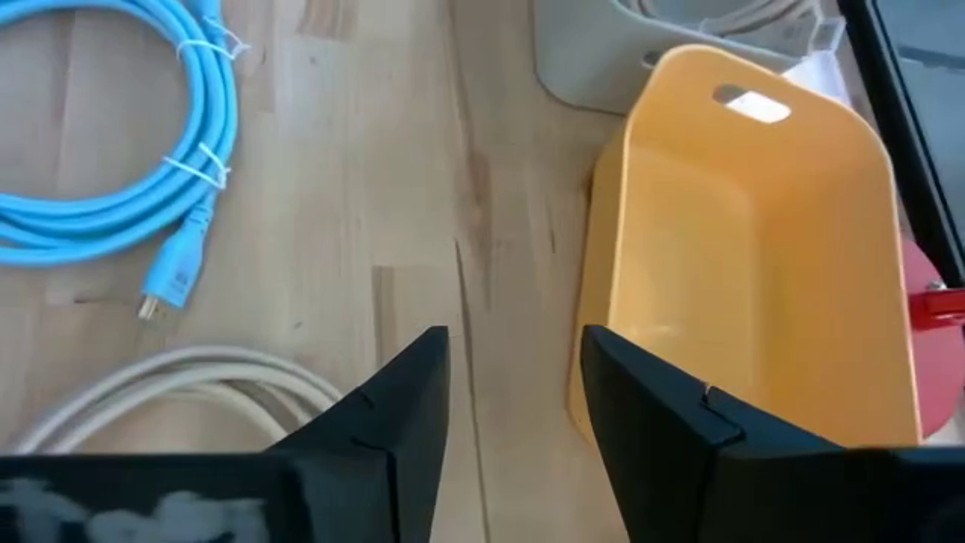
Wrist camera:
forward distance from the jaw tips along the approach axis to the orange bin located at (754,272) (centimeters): 18.6
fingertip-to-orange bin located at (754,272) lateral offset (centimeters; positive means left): -15.8
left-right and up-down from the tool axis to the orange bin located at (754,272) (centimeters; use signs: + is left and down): (-15.8, 5.0)
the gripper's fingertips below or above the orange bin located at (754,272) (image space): below
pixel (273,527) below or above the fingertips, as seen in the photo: below
